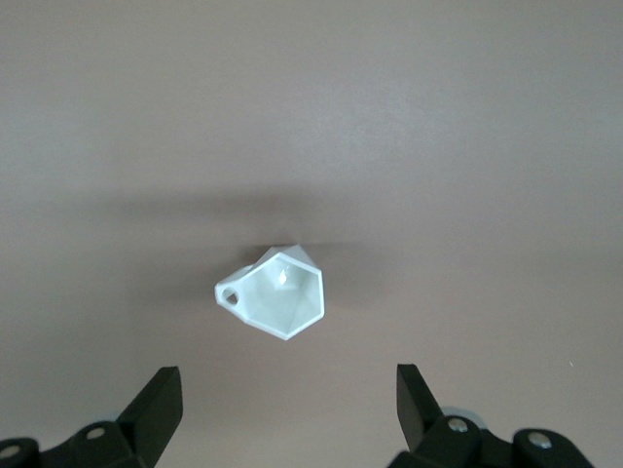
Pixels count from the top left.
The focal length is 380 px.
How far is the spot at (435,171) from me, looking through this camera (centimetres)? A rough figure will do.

44

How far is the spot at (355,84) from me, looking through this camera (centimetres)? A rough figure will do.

42

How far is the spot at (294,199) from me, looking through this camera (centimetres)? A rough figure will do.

44

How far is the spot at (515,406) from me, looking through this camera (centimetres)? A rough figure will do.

50

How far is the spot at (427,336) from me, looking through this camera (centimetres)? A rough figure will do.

48

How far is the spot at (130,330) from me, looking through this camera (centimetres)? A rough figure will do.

47

